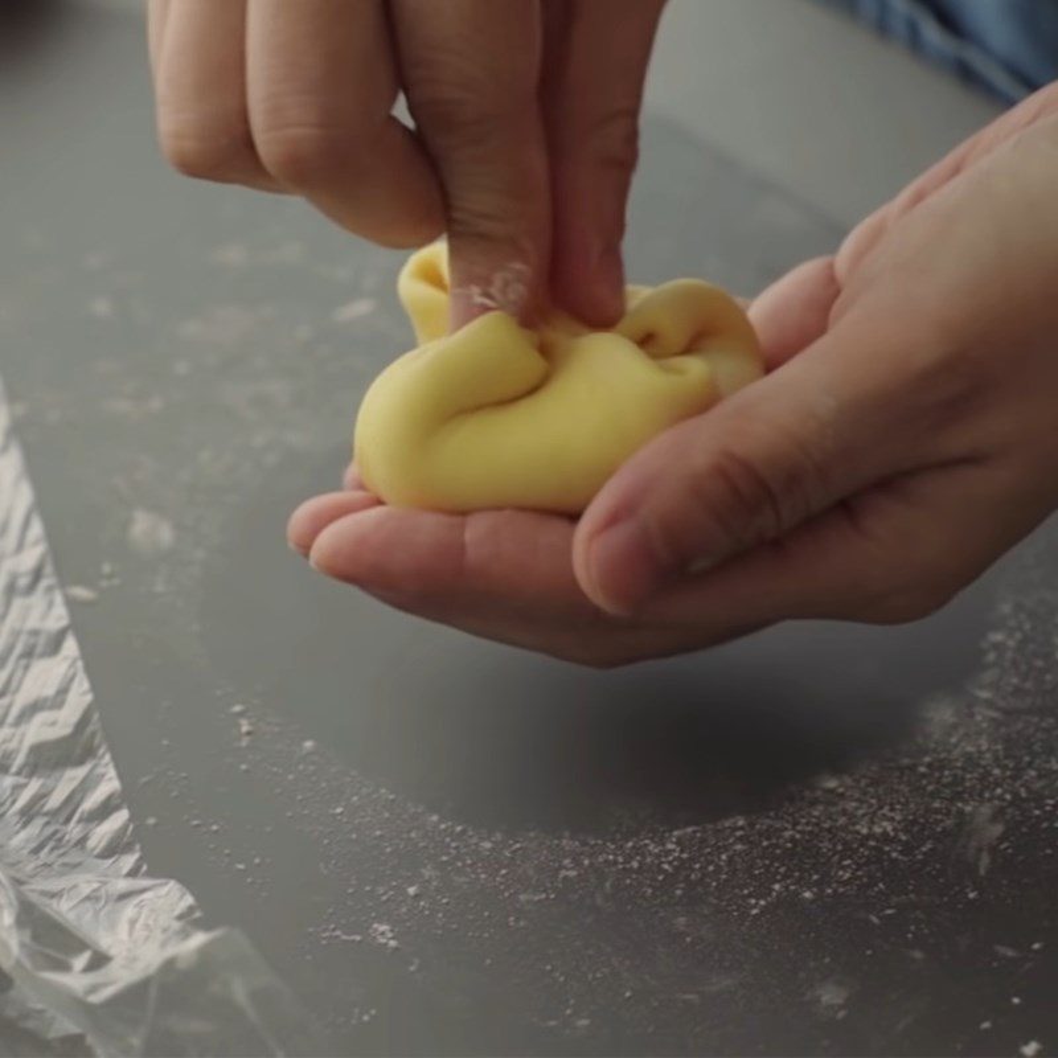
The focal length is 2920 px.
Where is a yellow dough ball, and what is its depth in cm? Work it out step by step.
Location: (541, 394)
Opposite edges: (355, 442), (755, 343)
Size in pixels = sqrt((755 - 355)**2 + (442 - 343)**2) = 412 px
Real size ~ 7.0 cm
Depth = focal length * real size / size in pixels = 2920 * 7.0 / 412 = 49.6 cm
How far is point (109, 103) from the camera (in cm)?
68.7
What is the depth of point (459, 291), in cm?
49.7
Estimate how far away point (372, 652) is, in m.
0.528
